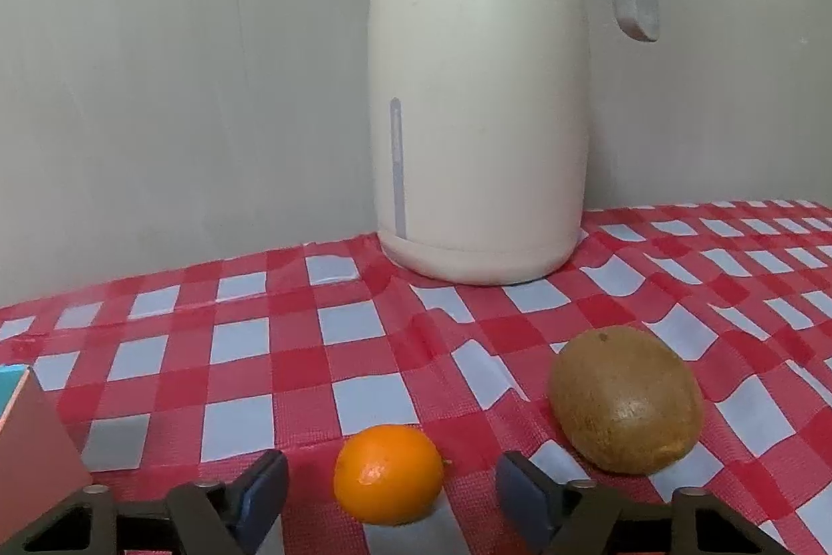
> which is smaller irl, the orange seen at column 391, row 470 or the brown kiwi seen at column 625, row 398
the orange
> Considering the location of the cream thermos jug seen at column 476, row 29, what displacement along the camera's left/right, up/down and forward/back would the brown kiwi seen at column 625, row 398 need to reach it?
35 millimeters left, 157 millimeters up, 48 millimeters forward
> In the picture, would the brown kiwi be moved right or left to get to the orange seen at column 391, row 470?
left
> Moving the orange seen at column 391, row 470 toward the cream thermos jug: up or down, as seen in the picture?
up
